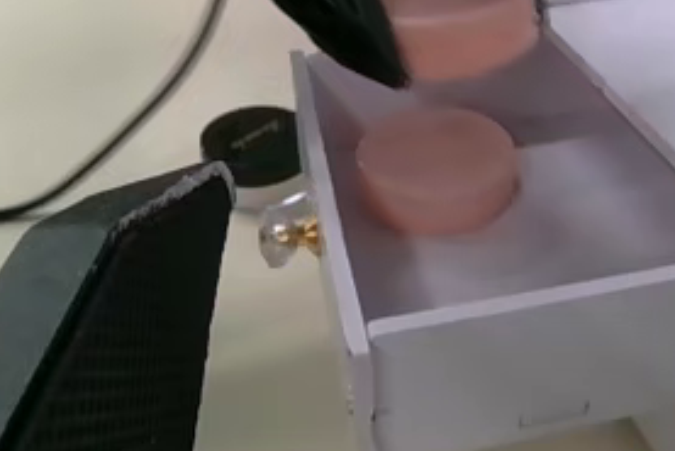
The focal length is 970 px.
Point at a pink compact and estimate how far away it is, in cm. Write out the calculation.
Position in the image: (437, 166)
Opposite edges: (359, 171), (517, 171)
Span in pixels = 517 - 359 = 158 px
Physical span ~ 4.8 cm
Depth = focal length * physical span / span in pixels = 970 * 4.8 / 158 = 29.5 cm
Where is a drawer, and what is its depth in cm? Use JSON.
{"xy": [610, 301], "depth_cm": 21.6}
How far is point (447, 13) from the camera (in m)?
0.26
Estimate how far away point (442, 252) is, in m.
0.29
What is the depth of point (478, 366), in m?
0.21
